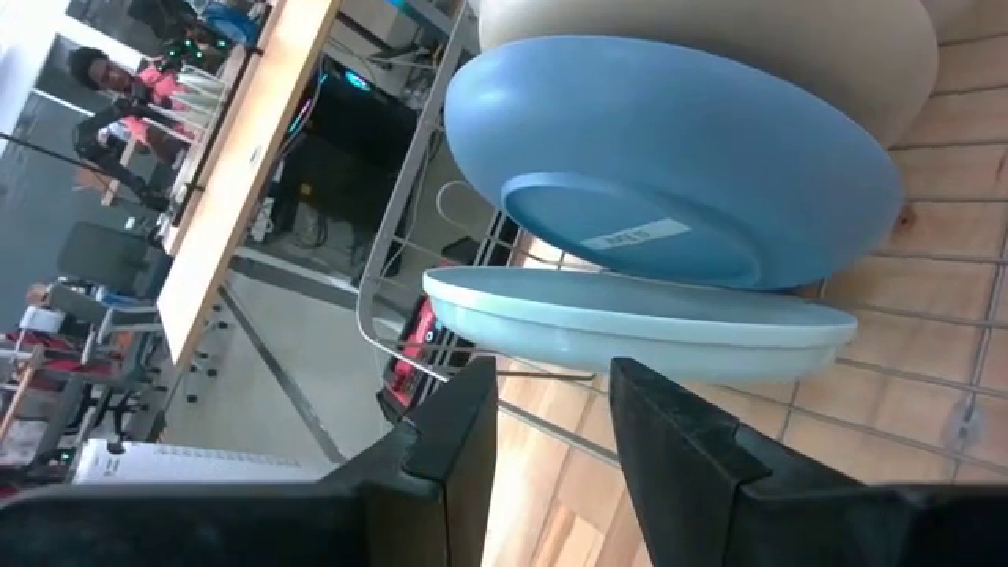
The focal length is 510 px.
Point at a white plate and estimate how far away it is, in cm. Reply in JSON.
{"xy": [569, 320], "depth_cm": 15.8}
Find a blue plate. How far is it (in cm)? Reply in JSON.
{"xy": [655, 156], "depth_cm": 15.6}
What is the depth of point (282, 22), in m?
1.985
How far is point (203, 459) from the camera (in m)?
1.484
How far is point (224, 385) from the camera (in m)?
3.531
